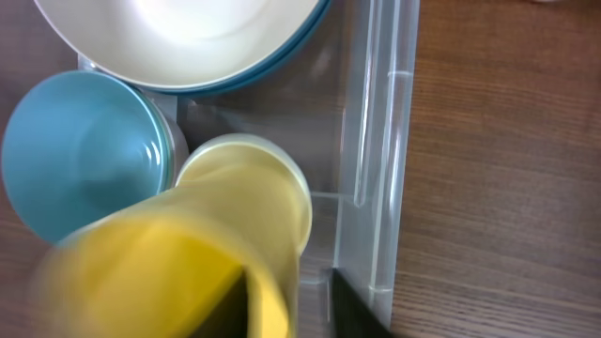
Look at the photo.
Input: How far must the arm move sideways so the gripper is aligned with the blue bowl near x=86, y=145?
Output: left: 6.6 inches
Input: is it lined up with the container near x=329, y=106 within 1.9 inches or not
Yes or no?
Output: yes
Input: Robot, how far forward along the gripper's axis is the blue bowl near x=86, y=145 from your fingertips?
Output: 5.9 inches
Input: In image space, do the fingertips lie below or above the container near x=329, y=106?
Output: below
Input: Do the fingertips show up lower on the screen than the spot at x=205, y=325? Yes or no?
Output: no
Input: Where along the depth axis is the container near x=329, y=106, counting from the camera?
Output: 9.7 inches
